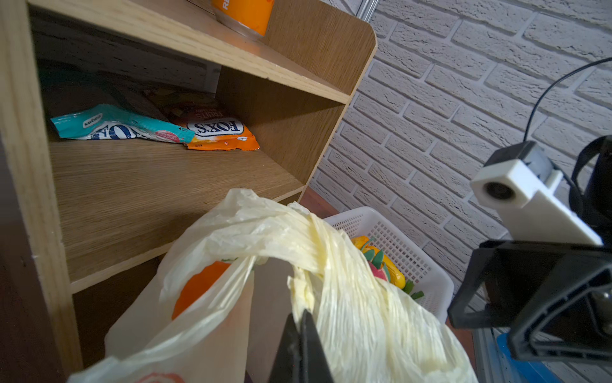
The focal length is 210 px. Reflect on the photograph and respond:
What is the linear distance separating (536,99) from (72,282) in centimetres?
79.4

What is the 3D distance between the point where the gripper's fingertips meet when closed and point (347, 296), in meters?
0.027

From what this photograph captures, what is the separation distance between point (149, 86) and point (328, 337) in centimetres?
43.5

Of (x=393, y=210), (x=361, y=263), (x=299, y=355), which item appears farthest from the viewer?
(x=393, y=210)

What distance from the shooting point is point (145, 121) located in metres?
0.249

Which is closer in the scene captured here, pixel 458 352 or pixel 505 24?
pixel 458 352

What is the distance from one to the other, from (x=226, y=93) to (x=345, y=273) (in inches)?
16.78

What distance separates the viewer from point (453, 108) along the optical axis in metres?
0.564

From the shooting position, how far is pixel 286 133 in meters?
0.380

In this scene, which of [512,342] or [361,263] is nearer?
[361,263]

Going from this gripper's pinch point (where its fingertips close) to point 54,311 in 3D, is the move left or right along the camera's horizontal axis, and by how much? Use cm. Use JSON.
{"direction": "left", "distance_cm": 15.5}

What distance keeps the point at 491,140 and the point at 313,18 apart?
519 mm

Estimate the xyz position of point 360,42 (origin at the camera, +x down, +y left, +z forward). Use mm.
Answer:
(-198, -82, 289)

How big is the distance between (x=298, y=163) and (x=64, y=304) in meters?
0.311

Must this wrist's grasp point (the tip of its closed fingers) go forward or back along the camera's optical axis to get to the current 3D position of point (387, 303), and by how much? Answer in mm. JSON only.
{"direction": "forward", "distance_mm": 23}

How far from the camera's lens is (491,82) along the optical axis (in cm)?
51.3

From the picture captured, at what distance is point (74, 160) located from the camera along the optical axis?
0.207 metres

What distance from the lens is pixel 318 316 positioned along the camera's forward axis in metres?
0.093

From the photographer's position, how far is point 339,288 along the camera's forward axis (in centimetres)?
10.4

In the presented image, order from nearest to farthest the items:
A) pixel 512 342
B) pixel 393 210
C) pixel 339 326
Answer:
1. pixel 339 326
2. pixel 512 342
3. pixel 393 210

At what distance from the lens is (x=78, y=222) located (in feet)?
0.542

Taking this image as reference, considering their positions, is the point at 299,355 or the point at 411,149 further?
the point at 411,149

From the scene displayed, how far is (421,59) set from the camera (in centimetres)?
58.1

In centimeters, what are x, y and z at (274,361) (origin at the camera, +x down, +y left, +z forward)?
(4.7, 0.8, 6.7)

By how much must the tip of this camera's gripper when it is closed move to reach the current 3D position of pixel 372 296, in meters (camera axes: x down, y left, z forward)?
(-0.003, -0.038, 0.019)

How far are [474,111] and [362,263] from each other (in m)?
0.630

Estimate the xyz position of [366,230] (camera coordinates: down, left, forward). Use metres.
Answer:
(0.085, -0.190, 0.625)
